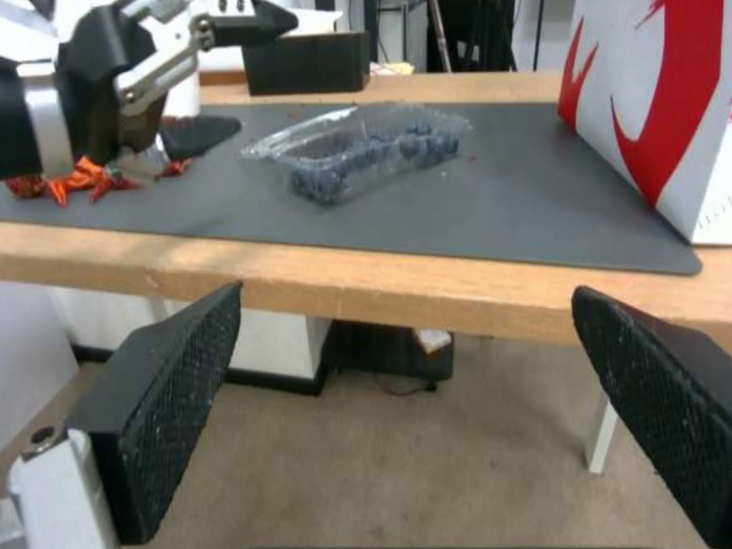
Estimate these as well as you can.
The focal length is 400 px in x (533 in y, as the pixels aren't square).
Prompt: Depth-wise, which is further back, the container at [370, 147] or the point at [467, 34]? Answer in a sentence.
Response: I'd go with the point at [467, 34].

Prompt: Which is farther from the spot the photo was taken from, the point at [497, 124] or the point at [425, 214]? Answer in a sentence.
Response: My answer is the point at [497, 124].

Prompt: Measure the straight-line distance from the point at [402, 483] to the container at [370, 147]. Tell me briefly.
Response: About 0.850 metres, straight-line.

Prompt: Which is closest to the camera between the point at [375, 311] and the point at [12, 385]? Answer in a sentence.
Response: The point at [375, 311] is nearer the lens.

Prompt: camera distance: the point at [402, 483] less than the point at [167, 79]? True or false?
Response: false

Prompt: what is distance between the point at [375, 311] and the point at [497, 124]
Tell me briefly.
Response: Straight line: 0.351 metres.

